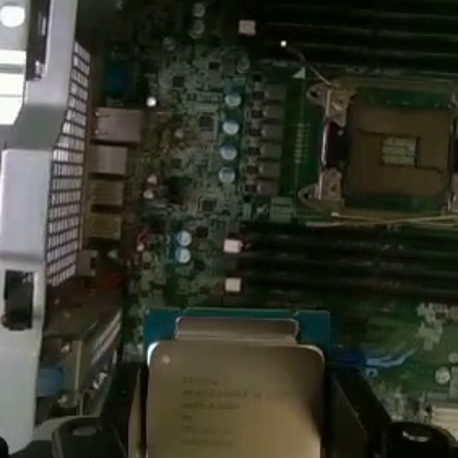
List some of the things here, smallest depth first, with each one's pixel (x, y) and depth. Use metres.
metal CPU socket: [397, 155], 0.349 m
black RAM slot: [252, 296], 0.356 m

